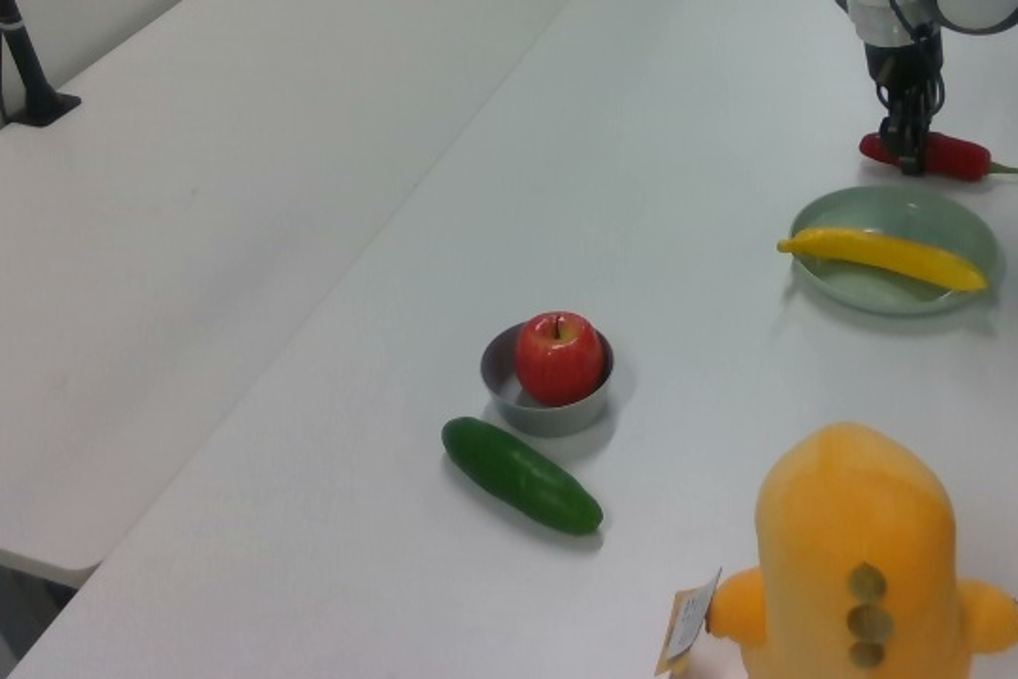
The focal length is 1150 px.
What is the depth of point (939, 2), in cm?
98.8
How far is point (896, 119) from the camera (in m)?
1.176
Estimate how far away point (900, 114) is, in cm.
117.6
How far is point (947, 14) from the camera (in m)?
0.991
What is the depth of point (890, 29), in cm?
111.5
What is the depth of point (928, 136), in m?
1.261
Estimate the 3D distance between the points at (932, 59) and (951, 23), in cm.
15.1
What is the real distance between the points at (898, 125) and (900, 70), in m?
0.057
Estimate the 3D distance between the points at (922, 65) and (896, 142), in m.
0.087
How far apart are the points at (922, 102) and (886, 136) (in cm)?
5.3
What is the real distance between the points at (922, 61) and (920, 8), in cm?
6.5
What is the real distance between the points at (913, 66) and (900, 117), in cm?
5.6
